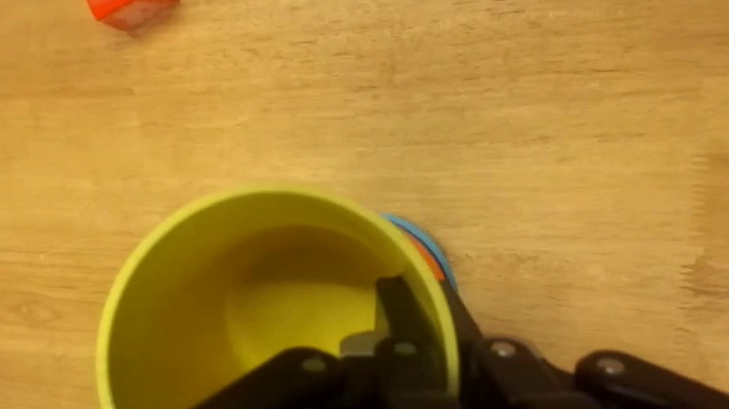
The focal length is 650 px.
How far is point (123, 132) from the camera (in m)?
0.357
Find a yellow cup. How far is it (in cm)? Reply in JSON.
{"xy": [244, 284], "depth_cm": 21.4}
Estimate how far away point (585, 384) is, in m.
0.118
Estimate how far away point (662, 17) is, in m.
0.275
